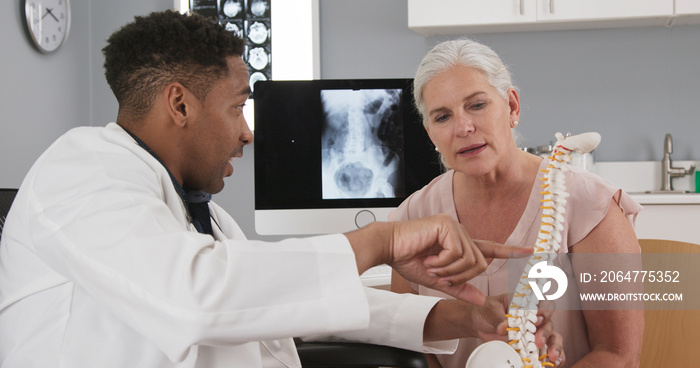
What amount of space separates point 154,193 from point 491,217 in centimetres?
81

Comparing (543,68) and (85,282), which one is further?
(543,68)

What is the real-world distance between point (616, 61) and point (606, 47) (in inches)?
3.4

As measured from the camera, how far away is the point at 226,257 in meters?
0.77

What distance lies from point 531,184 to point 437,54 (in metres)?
0.35

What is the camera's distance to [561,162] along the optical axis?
1.09m

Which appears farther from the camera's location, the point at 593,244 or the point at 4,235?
the point at 593,244

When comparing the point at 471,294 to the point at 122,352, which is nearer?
the point at 122,352

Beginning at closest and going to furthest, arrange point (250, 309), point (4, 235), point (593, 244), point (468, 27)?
point (250, 309)
point (4, 235)
point (593, 244)
point (468, 27)

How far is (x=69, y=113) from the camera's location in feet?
11.2

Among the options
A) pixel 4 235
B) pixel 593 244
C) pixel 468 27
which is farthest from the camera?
pixel 468 27

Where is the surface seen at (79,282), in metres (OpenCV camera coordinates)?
(-0.32, 0.12, 0.79)

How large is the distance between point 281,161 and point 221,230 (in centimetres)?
83

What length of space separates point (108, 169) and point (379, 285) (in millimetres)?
1123

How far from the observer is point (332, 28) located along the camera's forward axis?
3.61 metres

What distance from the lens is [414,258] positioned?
95cm

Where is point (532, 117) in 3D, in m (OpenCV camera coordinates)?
(0.95, -0.35, 3.47)

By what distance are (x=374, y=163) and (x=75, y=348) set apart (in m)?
1.34

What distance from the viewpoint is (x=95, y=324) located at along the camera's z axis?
2.86 feet

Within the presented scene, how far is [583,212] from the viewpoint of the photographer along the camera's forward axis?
132 centimetres

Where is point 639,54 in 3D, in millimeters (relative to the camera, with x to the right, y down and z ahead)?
(1462, -654, 3371)

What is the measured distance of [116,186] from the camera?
806mm

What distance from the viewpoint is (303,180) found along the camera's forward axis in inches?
82.3
